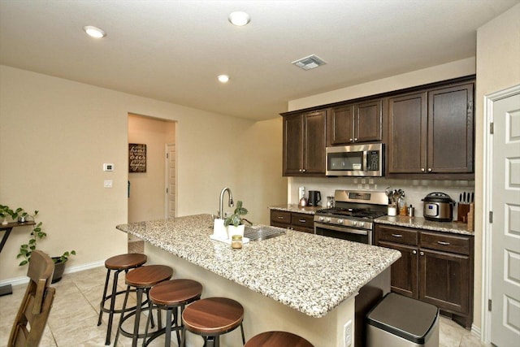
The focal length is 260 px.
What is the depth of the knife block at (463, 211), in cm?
278.2
